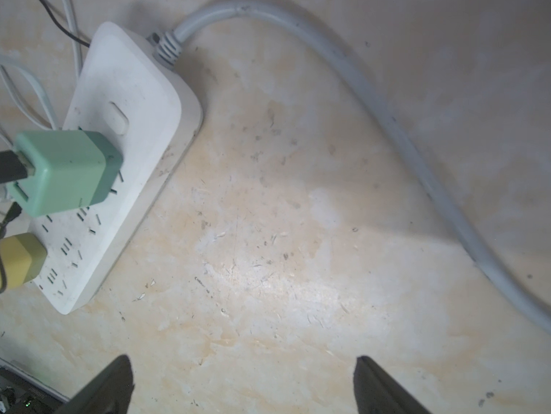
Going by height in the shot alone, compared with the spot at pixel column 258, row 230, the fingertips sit lower.
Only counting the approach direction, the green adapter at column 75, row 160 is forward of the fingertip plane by 7 centimeters.
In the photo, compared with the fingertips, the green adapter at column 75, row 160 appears higher.
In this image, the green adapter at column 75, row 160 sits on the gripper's left.
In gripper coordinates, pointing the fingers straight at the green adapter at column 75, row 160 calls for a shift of 9 centimeters to the left and 5 centimeters up.
